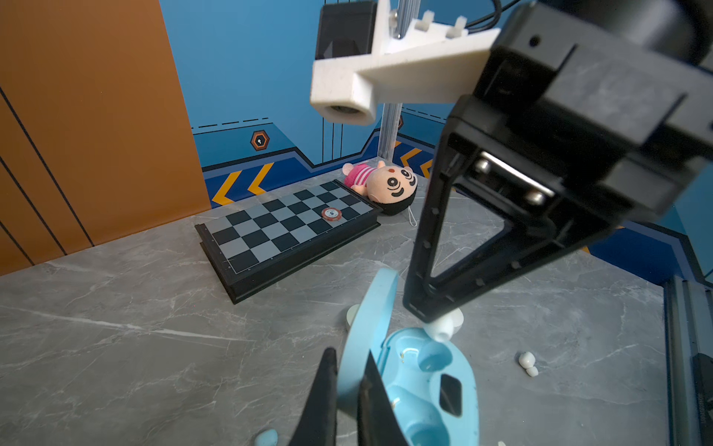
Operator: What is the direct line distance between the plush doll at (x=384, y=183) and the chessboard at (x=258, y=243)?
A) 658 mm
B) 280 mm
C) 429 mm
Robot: B)
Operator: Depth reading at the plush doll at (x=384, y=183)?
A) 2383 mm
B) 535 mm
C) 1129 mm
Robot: B)
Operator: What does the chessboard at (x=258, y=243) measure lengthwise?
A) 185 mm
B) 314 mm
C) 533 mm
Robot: B)
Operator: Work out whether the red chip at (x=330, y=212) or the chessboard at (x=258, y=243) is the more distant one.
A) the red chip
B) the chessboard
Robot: A)
